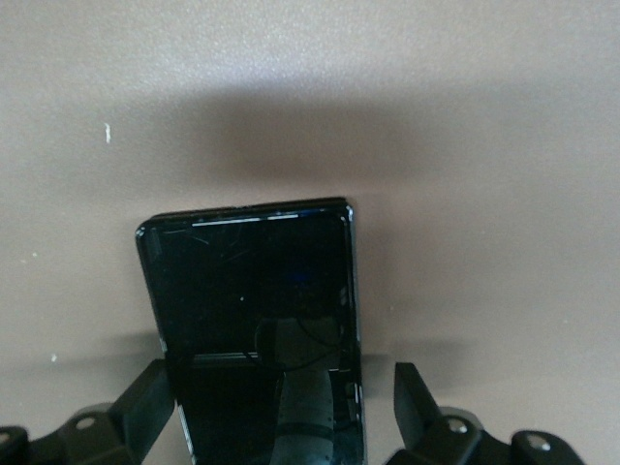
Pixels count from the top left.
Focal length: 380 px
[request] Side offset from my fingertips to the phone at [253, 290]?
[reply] 0.4 in left
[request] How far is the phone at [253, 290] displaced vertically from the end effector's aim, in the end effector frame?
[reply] 1.7 in up
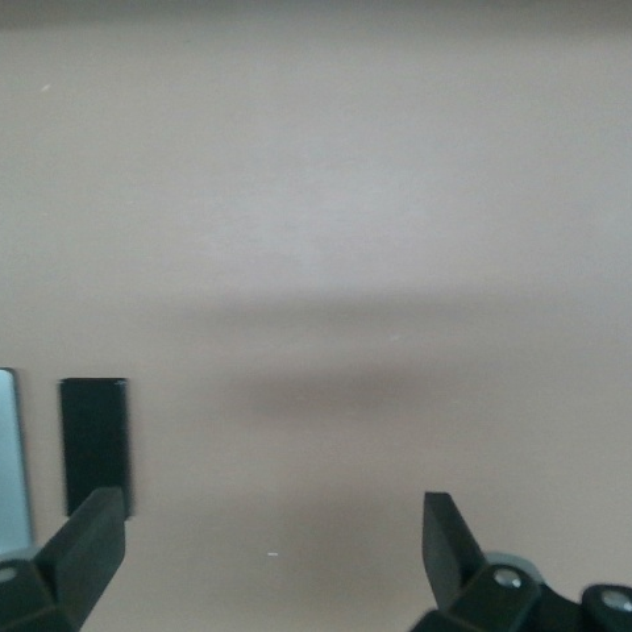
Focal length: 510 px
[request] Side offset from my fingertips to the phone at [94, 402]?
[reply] 8.7 in left
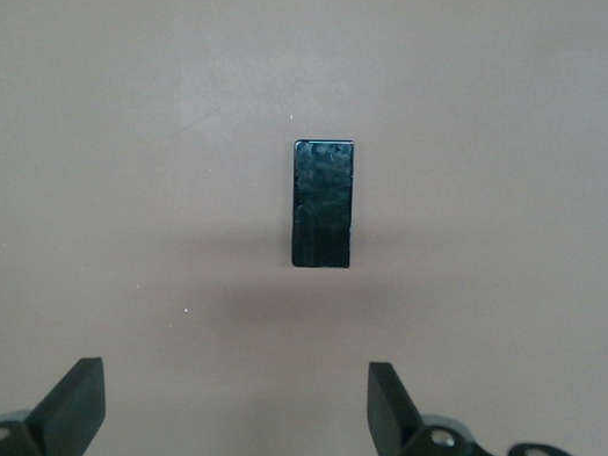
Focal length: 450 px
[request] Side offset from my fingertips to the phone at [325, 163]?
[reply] 3.2 in right
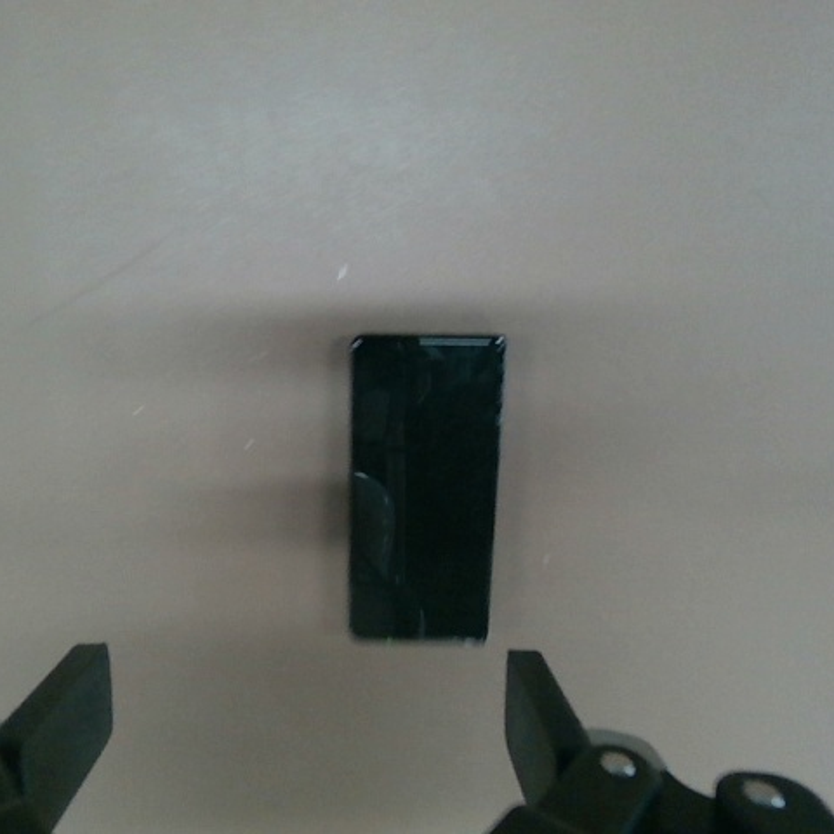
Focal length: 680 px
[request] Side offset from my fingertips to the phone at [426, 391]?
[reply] 1.7 in right
